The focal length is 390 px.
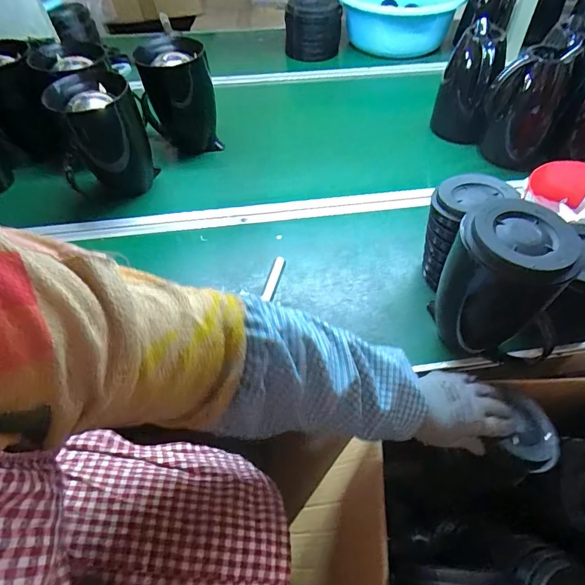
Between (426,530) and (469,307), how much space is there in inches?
13.56

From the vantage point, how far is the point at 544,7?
3.795ft

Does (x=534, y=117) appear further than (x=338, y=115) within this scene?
No

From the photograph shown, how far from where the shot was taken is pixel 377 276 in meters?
0.623

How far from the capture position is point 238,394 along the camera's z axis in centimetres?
31.4

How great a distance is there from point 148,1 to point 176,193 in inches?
34.34

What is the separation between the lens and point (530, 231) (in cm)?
40.2

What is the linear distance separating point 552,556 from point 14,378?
1.764 ft

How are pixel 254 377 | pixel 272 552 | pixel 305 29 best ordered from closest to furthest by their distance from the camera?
1. pixel 254 377
2. pixel 272 552
3. pixel 305 29

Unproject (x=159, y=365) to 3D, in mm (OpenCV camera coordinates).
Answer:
(-86, 48, 260)

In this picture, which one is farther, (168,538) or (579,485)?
(579,485)

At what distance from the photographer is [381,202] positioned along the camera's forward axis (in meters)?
0.730

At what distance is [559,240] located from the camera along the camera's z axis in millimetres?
395

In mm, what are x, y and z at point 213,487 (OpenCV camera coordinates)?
(-77, 192, 383)

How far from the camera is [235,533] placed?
348 millimetres

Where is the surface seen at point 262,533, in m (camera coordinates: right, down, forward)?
(-0.027, 0.224, 0.358)

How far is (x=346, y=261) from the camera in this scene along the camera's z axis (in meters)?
0.637

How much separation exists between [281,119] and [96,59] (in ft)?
1.528

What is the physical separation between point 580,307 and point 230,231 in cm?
54.4

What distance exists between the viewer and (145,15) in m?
1.436

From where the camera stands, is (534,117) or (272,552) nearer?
(272,552)

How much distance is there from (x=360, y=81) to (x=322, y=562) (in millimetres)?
1093

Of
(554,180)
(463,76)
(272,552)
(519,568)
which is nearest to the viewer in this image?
(272,552)
